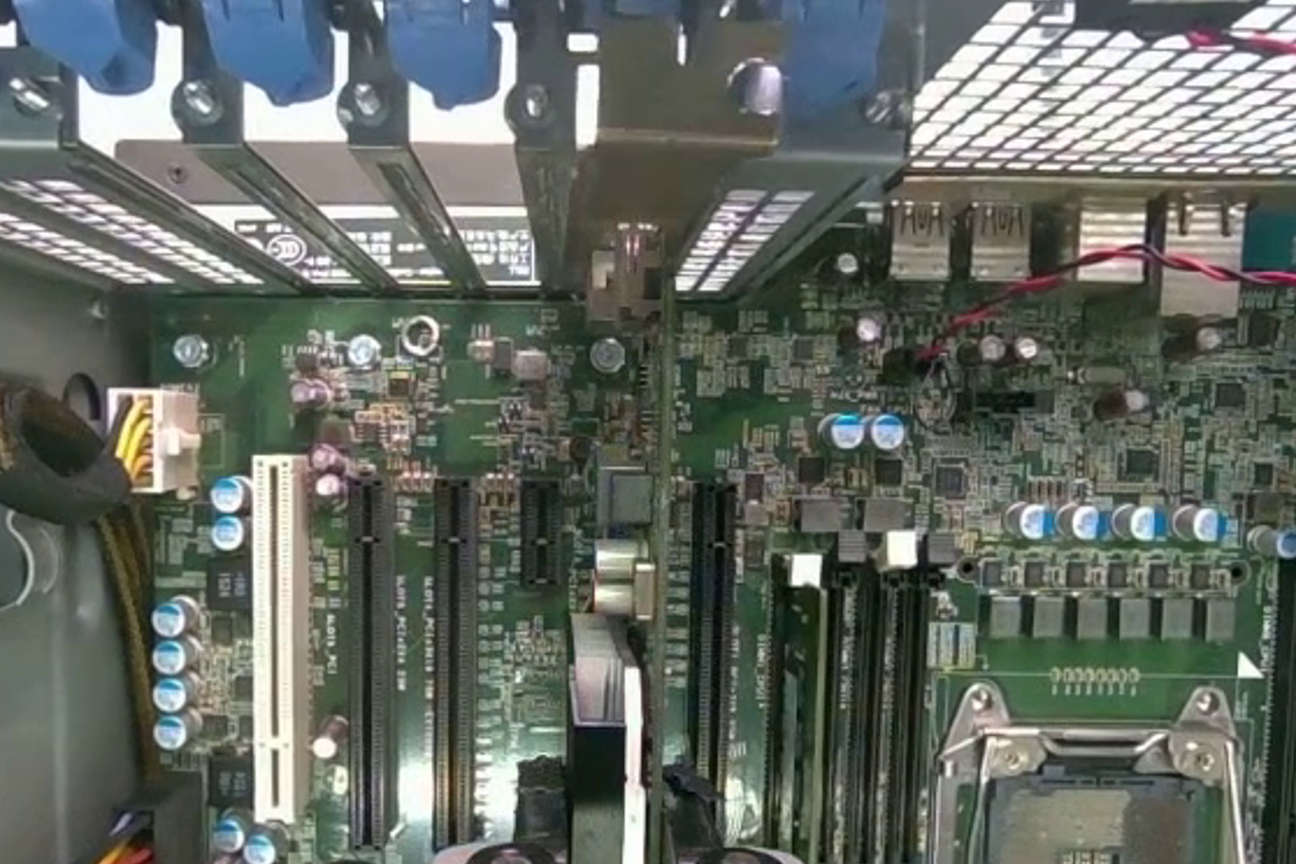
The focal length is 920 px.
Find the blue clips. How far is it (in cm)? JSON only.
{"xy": [265, 10], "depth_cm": 9.5}
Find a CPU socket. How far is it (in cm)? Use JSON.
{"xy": [1090, 830], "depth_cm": 22.2}
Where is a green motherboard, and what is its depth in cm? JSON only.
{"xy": [430, 402], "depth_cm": 21.9}
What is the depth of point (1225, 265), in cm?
18.7
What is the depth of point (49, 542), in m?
0.183
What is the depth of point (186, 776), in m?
0.219
